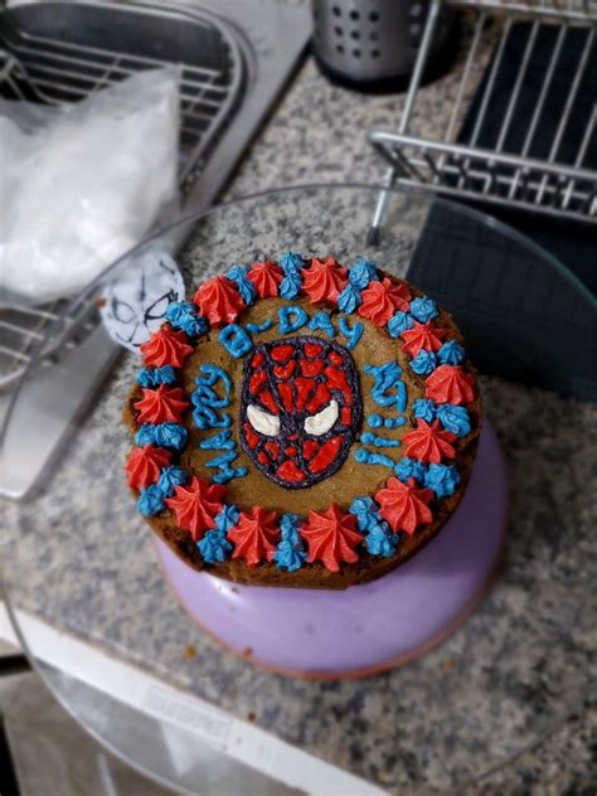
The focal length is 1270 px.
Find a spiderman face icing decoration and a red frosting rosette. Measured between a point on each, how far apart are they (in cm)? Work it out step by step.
Spiderman face icing decoration: pixel (299, 409), depth: about 71.2 cm
Red frosting rosette: pixel (331, 537), depth: about 66.8 cm
Difference across the image: about 6.9 cm
Depth difference = 71.2 - 66.8 = 4.4 cm
Straight-line distance = sqrt(difference across the image^2 + depth difference^2) = sqrt(6.9^2 + 4.4^2) = 8.2 cm
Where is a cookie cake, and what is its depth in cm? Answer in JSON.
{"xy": [302, 423], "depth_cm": 70.9}
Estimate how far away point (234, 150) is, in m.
0.958
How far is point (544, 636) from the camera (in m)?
0.743
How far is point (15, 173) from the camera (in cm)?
92.1
